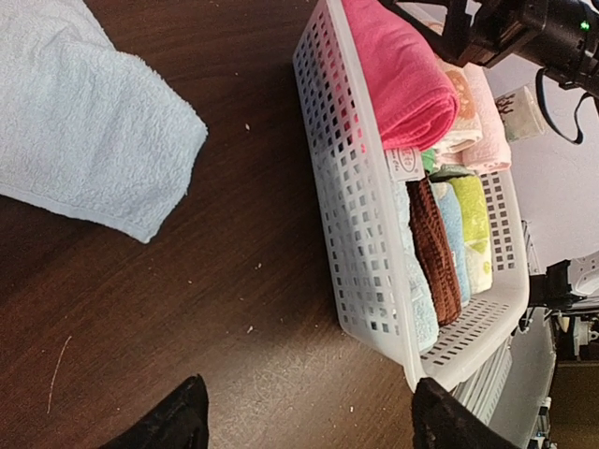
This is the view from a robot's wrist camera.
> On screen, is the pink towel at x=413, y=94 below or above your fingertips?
above
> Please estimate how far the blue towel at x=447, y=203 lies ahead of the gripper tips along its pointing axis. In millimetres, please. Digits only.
219
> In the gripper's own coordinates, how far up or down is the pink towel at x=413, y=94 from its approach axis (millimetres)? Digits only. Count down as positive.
-94
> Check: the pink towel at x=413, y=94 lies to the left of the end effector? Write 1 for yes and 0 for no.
0
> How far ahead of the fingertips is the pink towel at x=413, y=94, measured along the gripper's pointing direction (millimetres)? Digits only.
129
